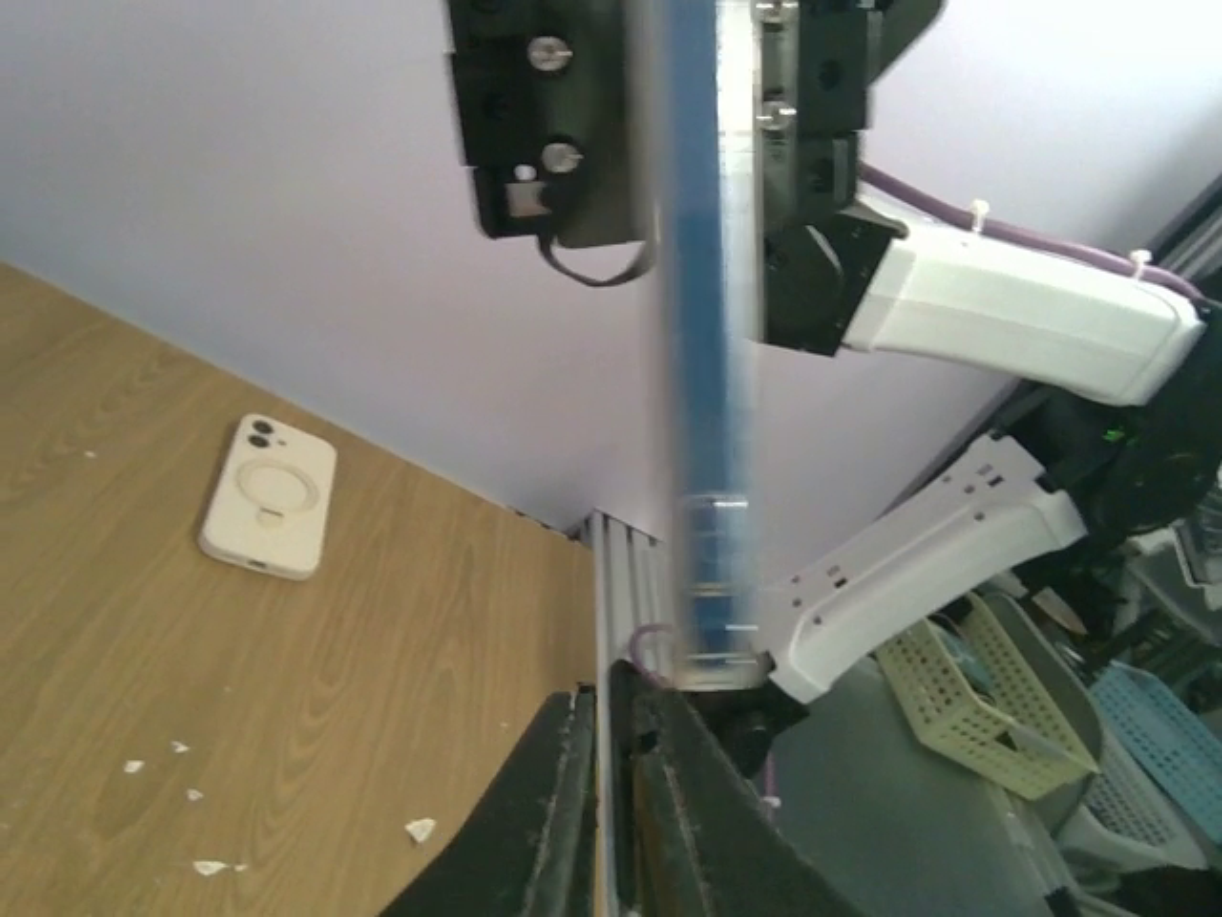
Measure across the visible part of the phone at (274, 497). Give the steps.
True size ≈ 7.5 cm
Opposite edges: (218, 479), (325, 515)
Size in the image = √((325 − 218)² + (515 − 479)²) = 113 px
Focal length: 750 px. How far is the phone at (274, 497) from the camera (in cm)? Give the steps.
Distance from the camera = focal length × true size ÷ size in the image = 750 × 7.5 ÷ 113 = 49.8 cm
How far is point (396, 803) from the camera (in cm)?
42.1
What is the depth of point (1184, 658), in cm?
274.8
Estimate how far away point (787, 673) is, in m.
0.448
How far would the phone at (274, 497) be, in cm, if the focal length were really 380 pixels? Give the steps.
Distance from the camera = focal length × true size ÷ size in the image = 380 × 7.5 ÷ 113 = 25.2 cm
